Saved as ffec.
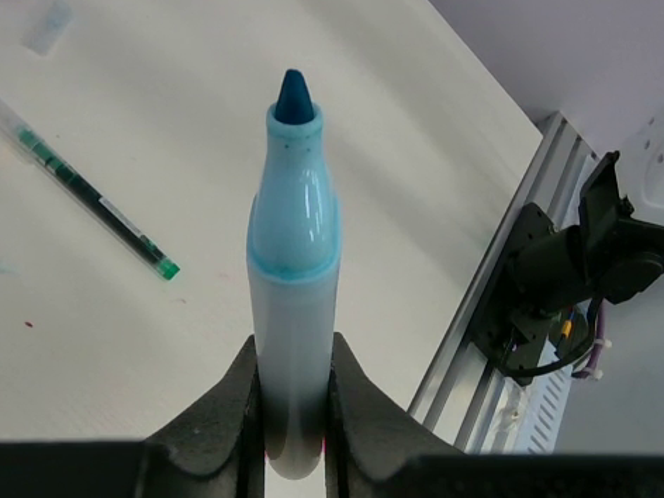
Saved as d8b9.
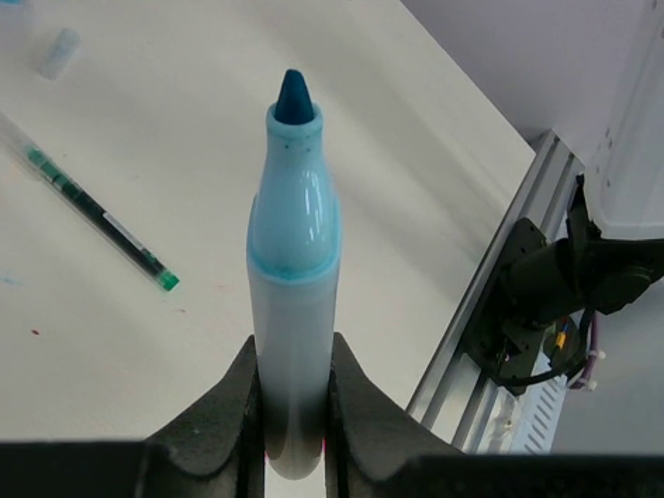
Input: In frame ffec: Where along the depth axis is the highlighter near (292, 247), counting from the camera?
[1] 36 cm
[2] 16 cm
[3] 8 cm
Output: 3
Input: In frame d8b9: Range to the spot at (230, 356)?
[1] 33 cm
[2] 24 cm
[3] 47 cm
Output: 1
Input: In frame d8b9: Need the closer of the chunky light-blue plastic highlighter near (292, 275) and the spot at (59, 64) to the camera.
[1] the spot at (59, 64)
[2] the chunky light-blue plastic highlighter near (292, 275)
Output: 2
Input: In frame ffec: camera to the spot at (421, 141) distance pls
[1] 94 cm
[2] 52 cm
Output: 2
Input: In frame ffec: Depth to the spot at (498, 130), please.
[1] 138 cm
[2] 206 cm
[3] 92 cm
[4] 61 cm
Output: 4
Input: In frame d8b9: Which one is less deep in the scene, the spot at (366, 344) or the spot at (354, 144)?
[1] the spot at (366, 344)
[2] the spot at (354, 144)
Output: 1
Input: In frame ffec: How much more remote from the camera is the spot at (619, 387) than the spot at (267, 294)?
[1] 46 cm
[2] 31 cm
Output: 1
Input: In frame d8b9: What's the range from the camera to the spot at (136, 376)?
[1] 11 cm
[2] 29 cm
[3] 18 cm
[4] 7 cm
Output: 2
